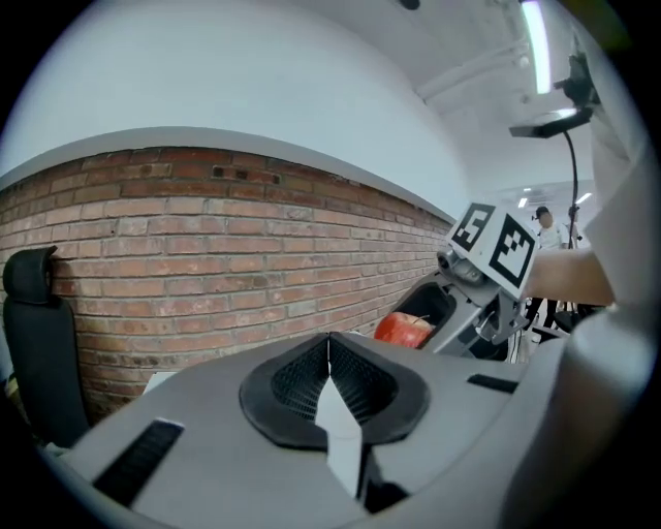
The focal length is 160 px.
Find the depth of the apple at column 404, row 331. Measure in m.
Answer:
0.153 m
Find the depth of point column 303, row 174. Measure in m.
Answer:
0.552 m
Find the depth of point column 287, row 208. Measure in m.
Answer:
0.528 m
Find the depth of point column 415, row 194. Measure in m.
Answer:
0.782 m
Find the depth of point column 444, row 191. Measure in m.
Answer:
1.109 m
